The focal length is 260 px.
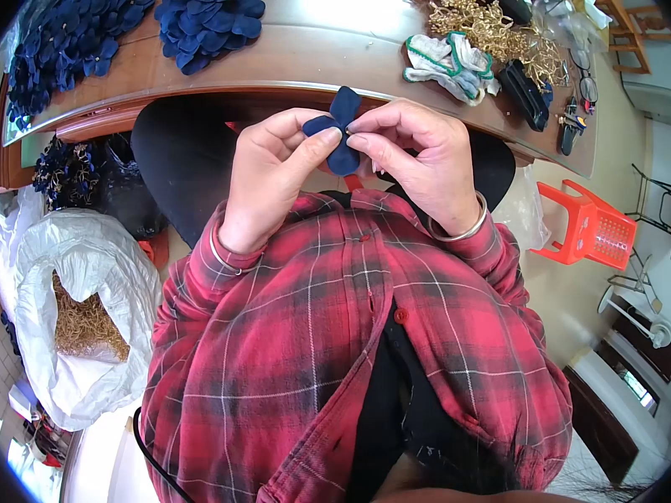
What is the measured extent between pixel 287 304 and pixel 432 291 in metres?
0.104

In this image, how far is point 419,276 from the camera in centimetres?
18.9

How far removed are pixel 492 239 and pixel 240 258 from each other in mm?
239

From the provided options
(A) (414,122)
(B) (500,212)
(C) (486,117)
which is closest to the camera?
(A) (414,122)

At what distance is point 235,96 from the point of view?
333mm

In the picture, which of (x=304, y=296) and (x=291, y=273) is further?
(x=291, y=273)

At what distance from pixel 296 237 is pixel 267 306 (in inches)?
4.45

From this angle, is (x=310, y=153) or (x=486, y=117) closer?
(x=310, y=153)

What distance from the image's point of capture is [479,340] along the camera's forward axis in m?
0.156

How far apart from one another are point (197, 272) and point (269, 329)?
0.117 m

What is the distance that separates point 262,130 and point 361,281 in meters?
0.134

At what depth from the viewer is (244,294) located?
218 millimetres

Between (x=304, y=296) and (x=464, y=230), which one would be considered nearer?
(x=304, y=296)

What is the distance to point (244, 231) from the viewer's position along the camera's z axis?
0.642 ft

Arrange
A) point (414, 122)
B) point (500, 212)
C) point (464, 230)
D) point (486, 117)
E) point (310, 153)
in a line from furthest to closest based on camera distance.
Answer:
point (500, 212) → point (486, 117) → point (464, 230) → point (310, 153) → point (414, 122)

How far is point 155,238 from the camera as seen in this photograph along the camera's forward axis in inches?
25.53

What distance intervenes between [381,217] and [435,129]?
0.146 meters

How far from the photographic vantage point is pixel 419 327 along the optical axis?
16.7 cm

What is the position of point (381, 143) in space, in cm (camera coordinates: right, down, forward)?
(3.5, -8.2, 18.2)

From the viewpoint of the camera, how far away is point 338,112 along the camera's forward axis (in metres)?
0.176

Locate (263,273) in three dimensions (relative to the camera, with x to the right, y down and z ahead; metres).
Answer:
(-0.069, 0.021, 0.245)

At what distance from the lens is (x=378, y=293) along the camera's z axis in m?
0.169

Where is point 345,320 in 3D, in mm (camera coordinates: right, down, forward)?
(6, 44, 160)
